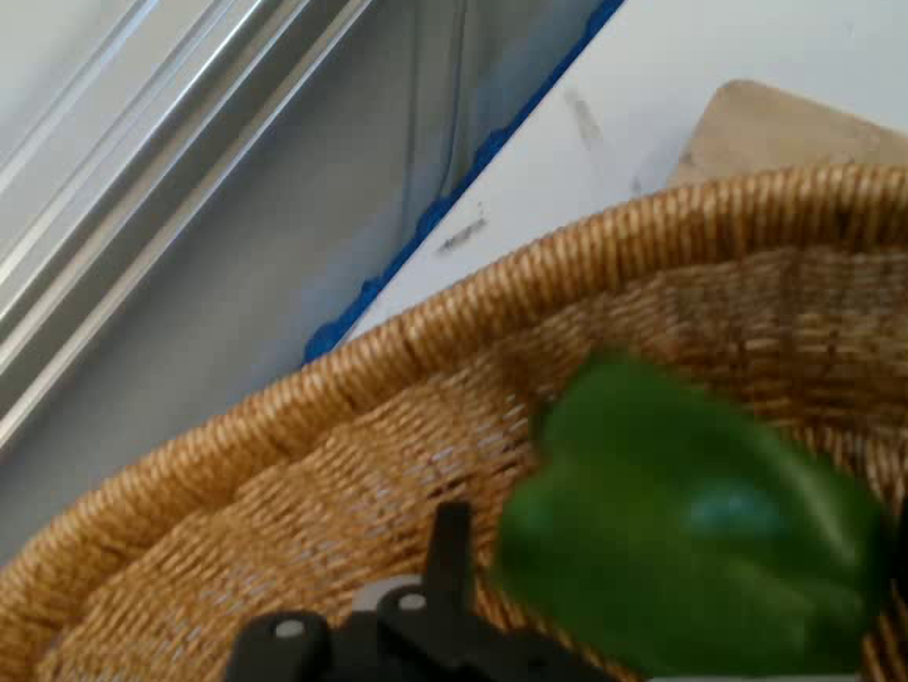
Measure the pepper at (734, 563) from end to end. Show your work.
True size ~ 7.2 cm
Endpoints: (539, 466), (865, 629)
Size in pixels = sqrt((865 - 539)**2 + (629 - 466)**2) = 364 px
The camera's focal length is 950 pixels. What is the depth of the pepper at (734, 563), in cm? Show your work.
Depth = focal length * true size / size in pixels = 950 * 7.2 / 364 = 18.8 cm
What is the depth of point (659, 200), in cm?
19.9
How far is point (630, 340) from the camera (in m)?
0.226
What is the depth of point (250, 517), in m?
0.244
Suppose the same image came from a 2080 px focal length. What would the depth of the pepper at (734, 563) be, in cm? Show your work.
Depth = focal length * true size / size in pixels = 2080 * 7.2 / 364 = 41.1 cm
